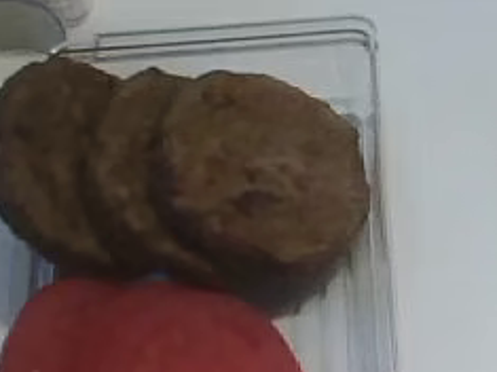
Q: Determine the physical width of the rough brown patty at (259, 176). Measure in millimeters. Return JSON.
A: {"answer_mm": 85}
